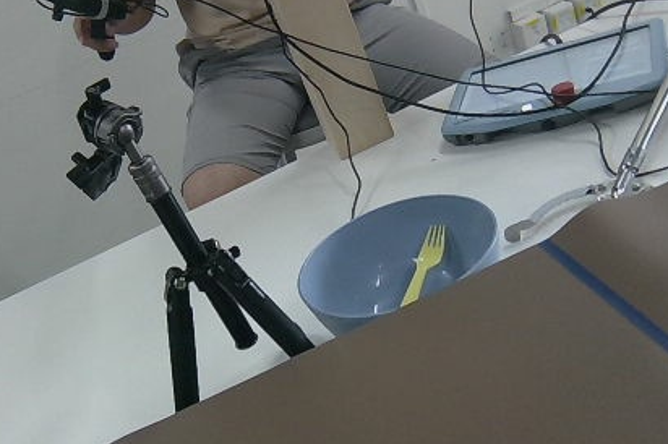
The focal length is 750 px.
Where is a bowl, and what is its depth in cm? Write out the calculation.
Pixel: (355, 276)
Edges: (302, 296), (492, 212)
Apparent span = √((492 - 302)² + (296 - 212)²) = 208 px
Actual span ≈ 19.4 cm
Distance from the camera = focal length · actual span / apparent span = 750 · 19.4 / 208 = 70.0 cm
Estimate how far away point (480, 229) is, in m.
0.71
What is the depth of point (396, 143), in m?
1.14
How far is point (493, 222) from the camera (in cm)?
68.0
